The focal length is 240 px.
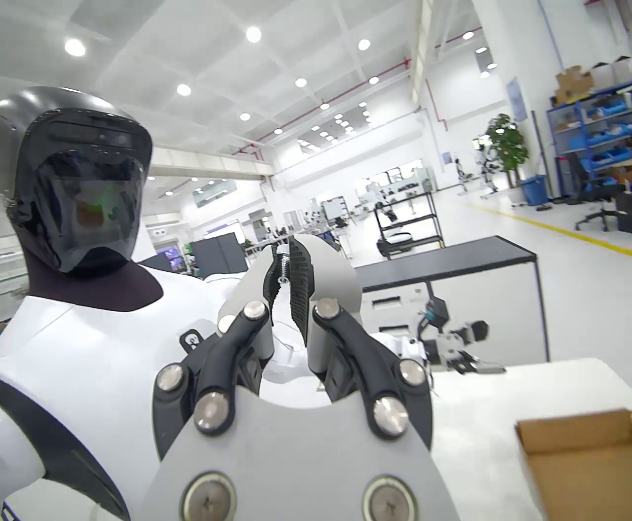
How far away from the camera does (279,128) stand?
6907 millimetres

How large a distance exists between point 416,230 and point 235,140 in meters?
5.383

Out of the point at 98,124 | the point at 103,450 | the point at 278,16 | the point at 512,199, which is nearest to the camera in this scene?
the point at 103,450

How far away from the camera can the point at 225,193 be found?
6881 mm

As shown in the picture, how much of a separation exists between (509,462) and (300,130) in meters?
7.907

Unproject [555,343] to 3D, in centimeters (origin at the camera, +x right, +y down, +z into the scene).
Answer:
(159.1, 56.2, 134.3)

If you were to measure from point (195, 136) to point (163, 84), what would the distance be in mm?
1664

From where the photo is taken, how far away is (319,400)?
1.565m

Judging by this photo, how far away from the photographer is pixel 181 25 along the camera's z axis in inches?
131.17

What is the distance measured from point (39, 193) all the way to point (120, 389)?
23.1 centimetres

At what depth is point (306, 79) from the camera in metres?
5.292

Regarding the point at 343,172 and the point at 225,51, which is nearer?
the point at 225,51

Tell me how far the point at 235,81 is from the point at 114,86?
2115 millimetres

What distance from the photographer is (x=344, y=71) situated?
17.925 feet

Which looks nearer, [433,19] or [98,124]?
[98,124]

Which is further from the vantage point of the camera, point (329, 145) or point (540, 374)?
point (329, 145)

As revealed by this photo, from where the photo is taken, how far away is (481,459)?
1.469 ft

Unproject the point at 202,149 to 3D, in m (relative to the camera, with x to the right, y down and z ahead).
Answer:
(-2.701, -2.811, 6.406)

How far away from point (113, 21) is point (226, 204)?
4.361 m

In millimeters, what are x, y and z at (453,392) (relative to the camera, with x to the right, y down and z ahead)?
(417, 382, 623)

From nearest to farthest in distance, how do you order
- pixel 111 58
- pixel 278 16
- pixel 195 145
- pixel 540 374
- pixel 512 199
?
pixel 540 374
pixel 111 58
pixel 278 16
pixel 512 199
pixel 195 145

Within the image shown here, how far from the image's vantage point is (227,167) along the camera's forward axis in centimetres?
657.2

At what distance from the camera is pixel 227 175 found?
21.915 feet
